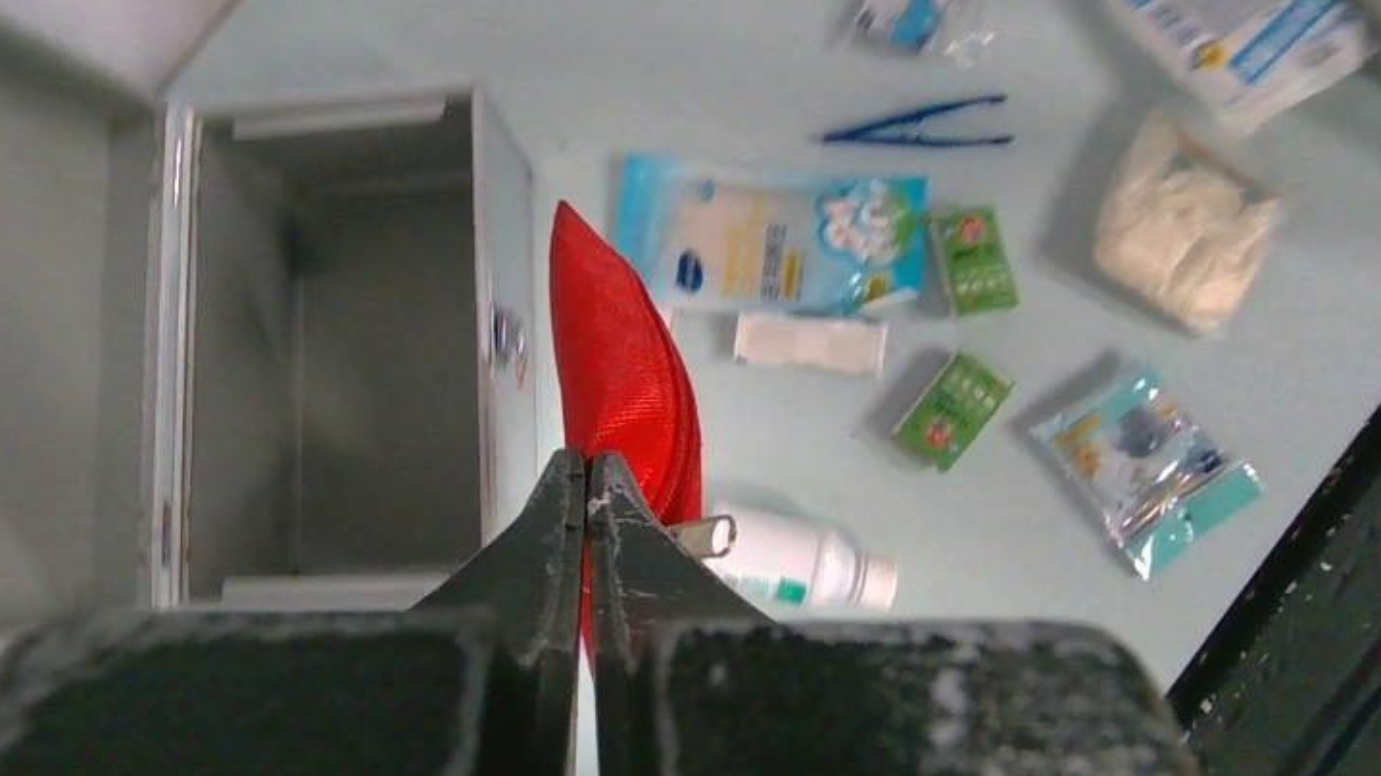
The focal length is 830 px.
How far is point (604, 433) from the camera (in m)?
0.170
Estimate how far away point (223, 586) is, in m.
0.397
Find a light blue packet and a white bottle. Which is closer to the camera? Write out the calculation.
Light blue packet: at (744, 239), depth ≈ 48.4 cm
White bottle: at (788, 563), depth ≈ 42.6 cm
Comparison: 42.6 < 48.4
Closer: white bottle
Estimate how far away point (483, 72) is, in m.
0.532
